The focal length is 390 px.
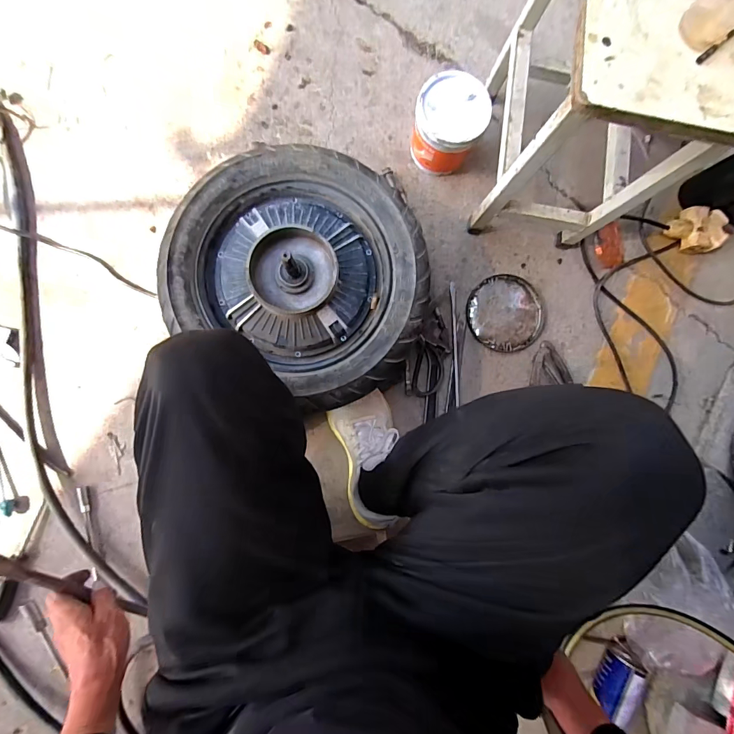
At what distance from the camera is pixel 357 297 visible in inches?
21.74

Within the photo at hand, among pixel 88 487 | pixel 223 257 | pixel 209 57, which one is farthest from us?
pixel 209 57

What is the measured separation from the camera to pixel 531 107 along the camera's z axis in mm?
732

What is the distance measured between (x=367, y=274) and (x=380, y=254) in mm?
38

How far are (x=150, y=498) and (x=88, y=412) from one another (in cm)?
41.9

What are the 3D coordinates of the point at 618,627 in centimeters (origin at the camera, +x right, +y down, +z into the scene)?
(48.1, 49.7, 75.2)

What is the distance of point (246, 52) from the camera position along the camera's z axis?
2.447 ft

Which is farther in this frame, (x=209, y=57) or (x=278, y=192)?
(x=209, y=57)

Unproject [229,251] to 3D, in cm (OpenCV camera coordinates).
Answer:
(-19.0, -16.0, 54.6)

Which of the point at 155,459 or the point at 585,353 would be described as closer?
the point at 155,459

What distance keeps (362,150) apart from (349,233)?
1.001 feet

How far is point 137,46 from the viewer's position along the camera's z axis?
75.2 centimetres

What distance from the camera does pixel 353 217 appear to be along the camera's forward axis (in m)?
0.566

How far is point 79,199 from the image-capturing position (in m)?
0.714

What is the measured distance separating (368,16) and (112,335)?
0.773 metres

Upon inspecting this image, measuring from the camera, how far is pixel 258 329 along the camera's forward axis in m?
0.544

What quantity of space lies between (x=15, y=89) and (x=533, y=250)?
99.5cm

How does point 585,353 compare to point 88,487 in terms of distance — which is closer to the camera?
point 88,487

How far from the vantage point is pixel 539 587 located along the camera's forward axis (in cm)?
32.8

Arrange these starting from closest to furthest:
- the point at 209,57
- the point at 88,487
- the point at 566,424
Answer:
the point at 566,424
the point at 88,487
the point at 209,57

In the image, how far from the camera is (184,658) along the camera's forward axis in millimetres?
373

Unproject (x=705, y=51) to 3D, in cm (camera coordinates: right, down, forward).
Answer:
(35.7, -33.2, 41.6)

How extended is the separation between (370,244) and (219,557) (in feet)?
1.416
